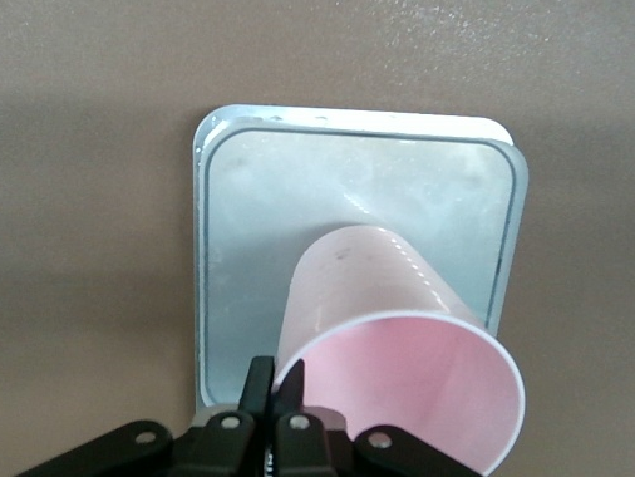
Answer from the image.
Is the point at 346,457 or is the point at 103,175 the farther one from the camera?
The point at 103,175

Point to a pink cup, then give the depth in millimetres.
404,349, 195 millimetres

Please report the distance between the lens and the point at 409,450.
111 millimetres

